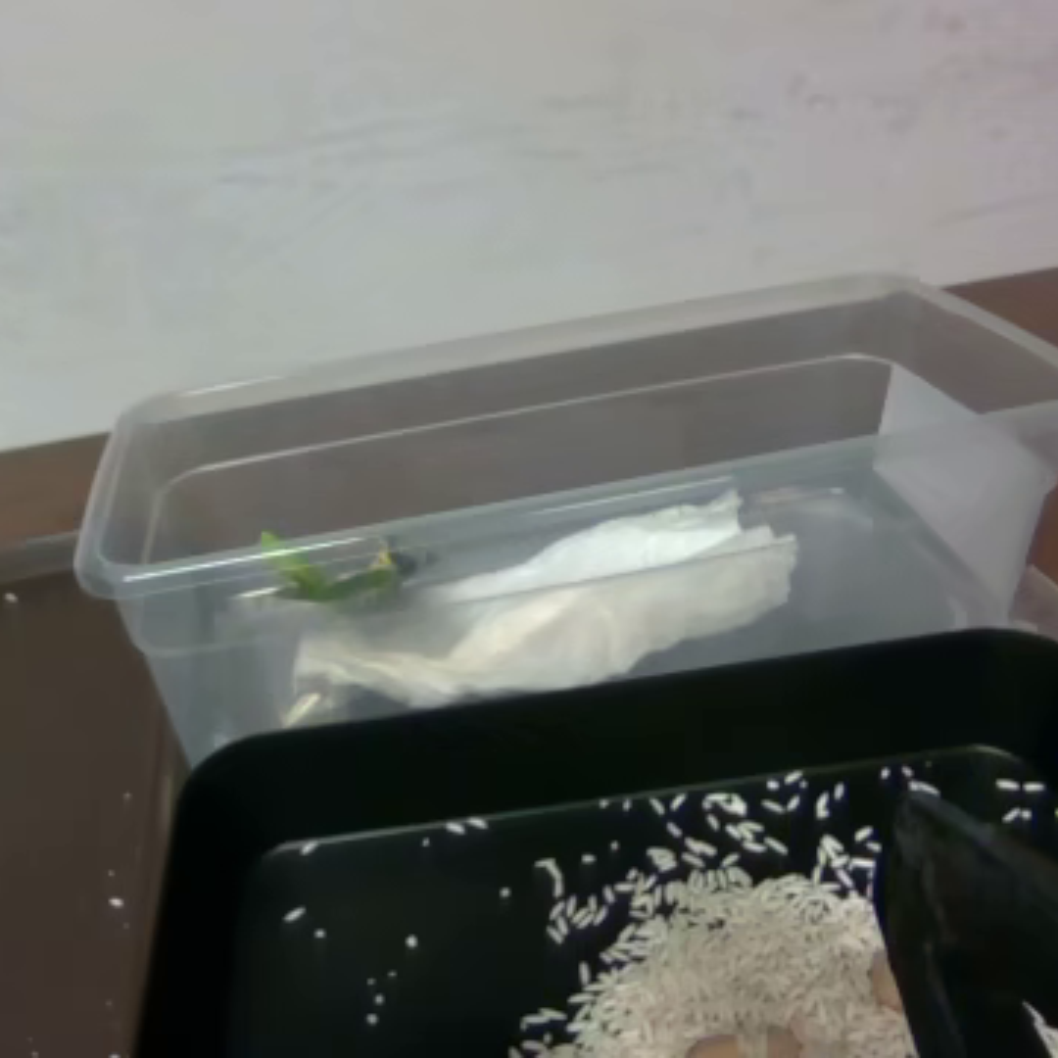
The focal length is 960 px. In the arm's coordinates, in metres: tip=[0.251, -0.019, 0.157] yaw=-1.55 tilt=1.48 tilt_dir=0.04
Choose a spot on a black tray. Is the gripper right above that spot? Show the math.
Black tray: at (974, 706)
Spot straight below the gripper: below the image
Gap right in the image ≈ 0.155 m
Gap up in the image ≈ 0.166 m
Image right, in the arm's axes = (cos(yaw), sin(yaw)) = (cos(-1.55), sin(-1.55)) = (0.021, -1.000)
Image up, in the arm's axes = (-sin(yaw), cos(yaw)) = (1.000, 0.021)
Move = gap right × image right + gap up × image up = 0.155 × (0.021, -1.000) + 0.166 × (1.000, 0.021) = (0.169, -0.152) m
Goal = tip + move = (0.251, -0.019) + (0.169, -0.152) = (0.420, -0.171) m
Distance to move = √(0.169² + (-0.152)²) = 0.227 m
Lined up (within 0.02 m)? 0.227 ≥ 0.02, so no
